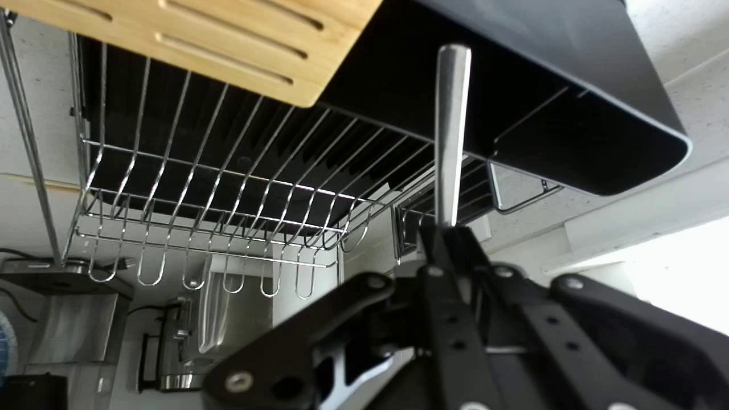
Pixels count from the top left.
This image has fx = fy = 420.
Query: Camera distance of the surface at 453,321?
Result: The camera is 9.6 cm from the surface at 453,321.
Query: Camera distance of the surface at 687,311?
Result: The camera is 48.7 cm from the surface at 687,311.
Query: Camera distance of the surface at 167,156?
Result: The camera is 37.0 cm from the surface at 167,156.
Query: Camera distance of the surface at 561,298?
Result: The camera is 11.5 cm from the surface at 561,298.
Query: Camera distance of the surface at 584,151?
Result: The camera is 21.8 cm from the surface at 584,151.
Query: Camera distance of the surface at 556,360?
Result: The camera is 8.3 cm from the surface at 556,360.
